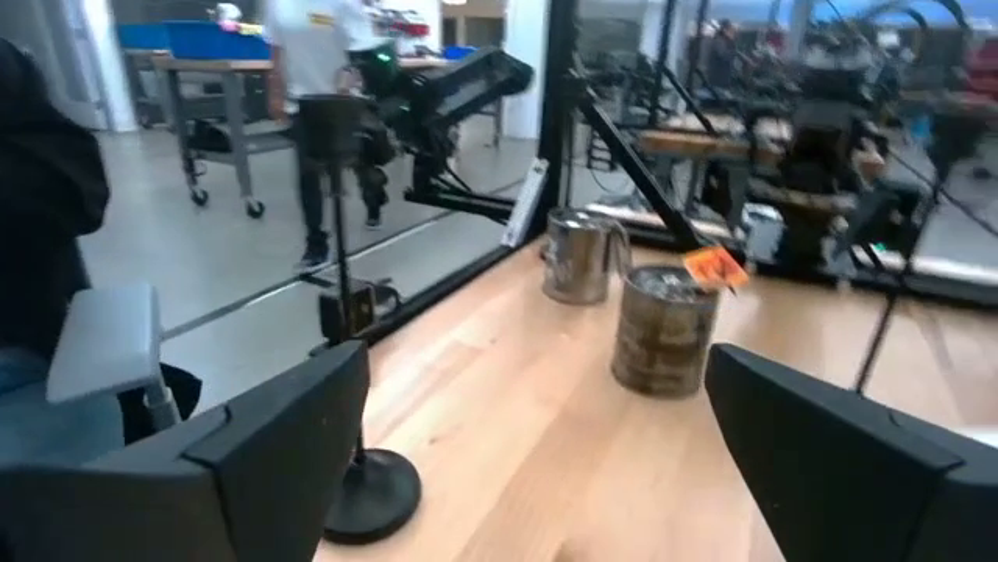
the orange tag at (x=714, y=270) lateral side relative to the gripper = Right.
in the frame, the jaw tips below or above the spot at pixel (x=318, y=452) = Above.
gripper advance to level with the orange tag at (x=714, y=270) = 29 centimetres.
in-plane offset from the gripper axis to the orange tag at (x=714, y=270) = 17 centimetres right, then 8 centimetres down.
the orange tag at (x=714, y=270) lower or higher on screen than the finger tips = Higher.
